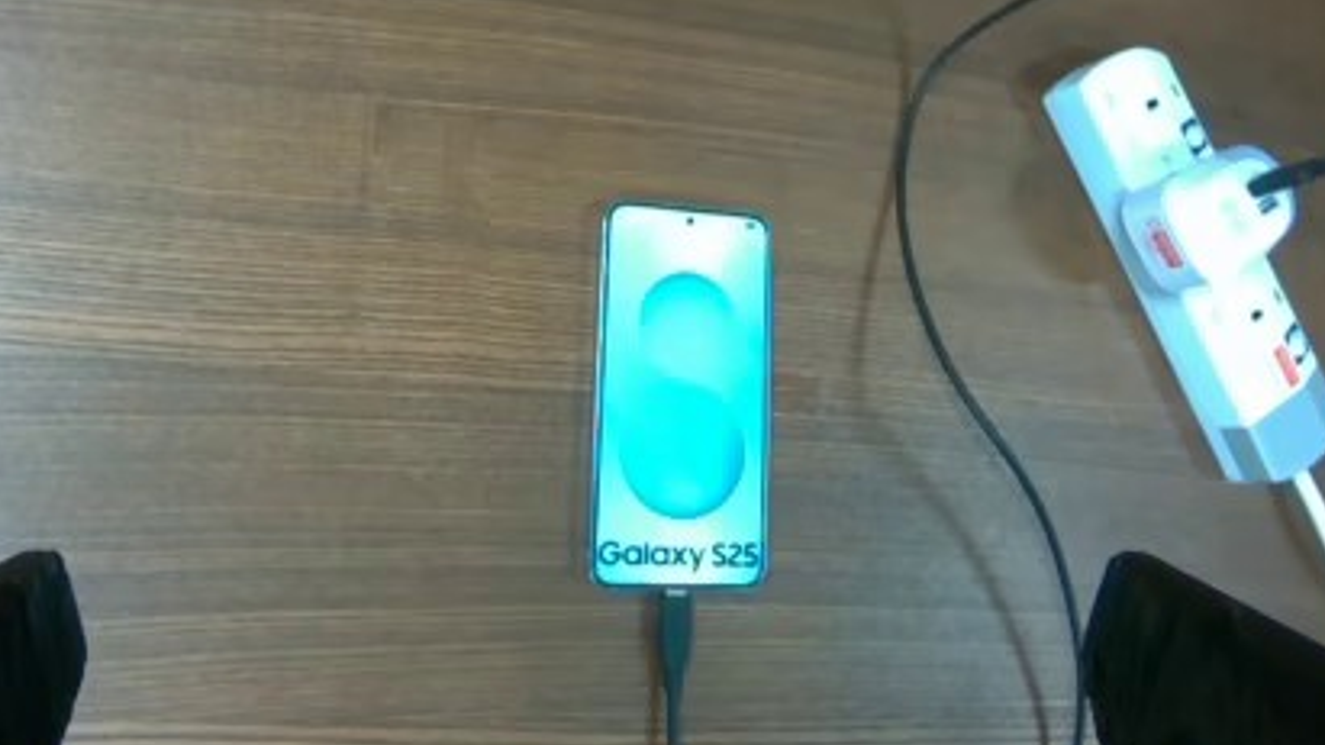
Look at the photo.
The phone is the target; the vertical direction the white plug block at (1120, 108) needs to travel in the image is down.
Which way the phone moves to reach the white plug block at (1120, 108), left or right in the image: right.
